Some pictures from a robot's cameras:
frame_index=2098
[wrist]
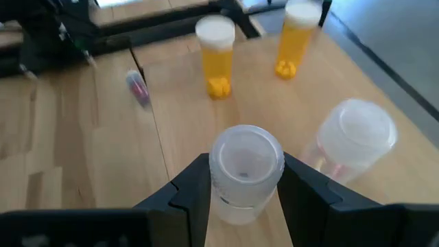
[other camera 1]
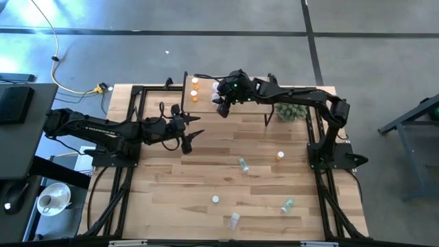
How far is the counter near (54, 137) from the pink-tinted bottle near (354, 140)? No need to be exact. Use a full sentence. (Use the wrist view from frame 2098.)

The distance from the counter near (54, 137) to the pink-tinted bottle near (354, 140) is 40 cm.

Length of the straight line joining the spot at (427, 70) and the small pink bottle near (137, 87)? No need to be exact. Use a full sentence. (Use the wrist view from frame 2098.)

distance from the spot at (427, 70) to the small pink bottle near (137, 87) is roughly 204 cm

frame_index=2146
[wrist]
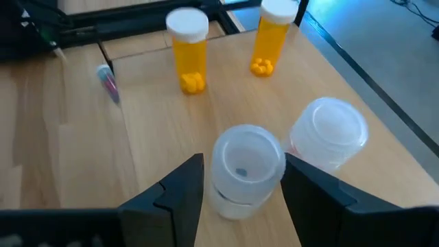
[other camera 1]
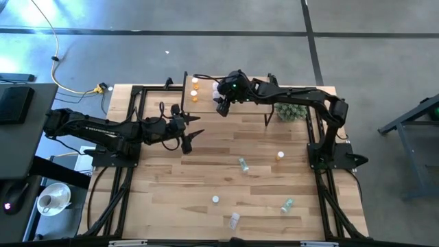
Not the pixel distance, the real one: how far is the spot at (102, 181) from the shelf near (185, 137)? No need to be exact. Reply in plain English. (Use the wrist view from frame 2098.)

Straight-line distance, the spot at (102, 181) to the shelf near (185, 137): 20 cm.

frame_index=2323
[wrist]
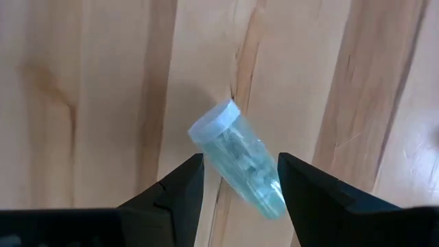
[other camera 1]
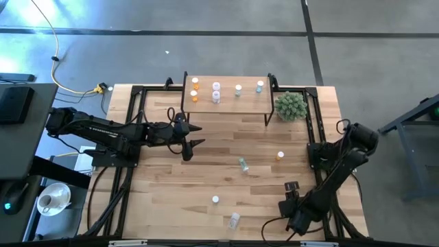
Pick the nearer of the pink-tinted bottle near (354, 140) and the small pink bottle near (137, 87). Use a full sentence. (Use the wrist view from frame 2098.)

Comparing the pink-tinted bottle near (354, 140) with the small pink bottle near (137, 87), the nearer to the camera is the pink-tinted bottle.

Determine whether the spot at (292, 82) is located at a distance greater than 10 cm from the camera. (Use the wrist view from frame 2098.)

yes

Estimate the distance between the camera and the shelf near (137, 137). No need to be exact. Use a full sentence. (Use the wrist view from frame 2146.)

The camera's distance to the shelf near (137, 137) comes out to 16 cm.

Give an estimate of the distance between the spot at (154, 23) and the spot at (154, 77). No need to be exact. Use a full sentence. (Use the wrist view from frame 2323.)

Going straight from the spot at (154, 23) to the spot at (154, 77) covers 3 cm.

